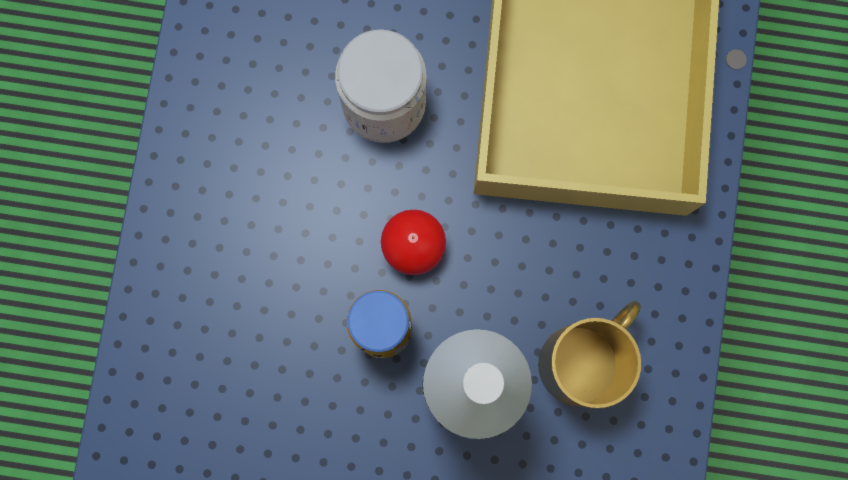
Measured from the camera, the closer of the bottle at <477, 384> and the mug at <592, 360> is the bottle.
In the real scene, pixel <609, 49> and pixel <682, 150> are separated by 13.3 centimeters, point to point.
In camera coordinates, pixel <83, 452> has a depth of 108.5 centimeters.
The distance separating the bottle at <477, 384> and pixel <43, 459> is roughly 144.5 centimeters.
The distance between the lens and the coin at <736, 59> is 114.4 centimeters.
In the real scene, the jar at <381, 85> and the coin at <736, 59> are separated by 39.9 centimeters, point to point.
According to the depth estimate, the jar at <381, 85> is 101.6 centimeters from the camera.
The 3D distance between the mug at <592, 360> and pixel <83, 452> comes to 52.7 centimeters.
